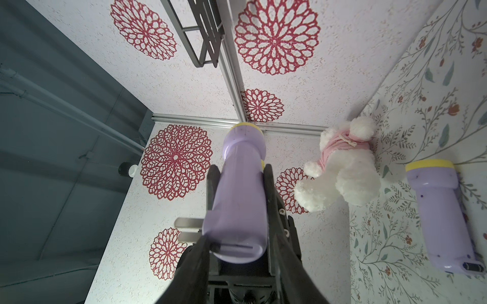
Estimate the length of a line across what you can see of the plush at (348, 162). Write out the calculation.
Actual size ≈ 18.6 cm
Opposite edges: (304, 167), (374, 160)
Apparent size = √((374 − 304)² + (167 − 160)²) = 70 px
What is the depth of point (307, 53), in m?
0.441
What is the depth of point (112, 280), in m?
0.684
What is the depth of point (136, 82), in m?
0.696
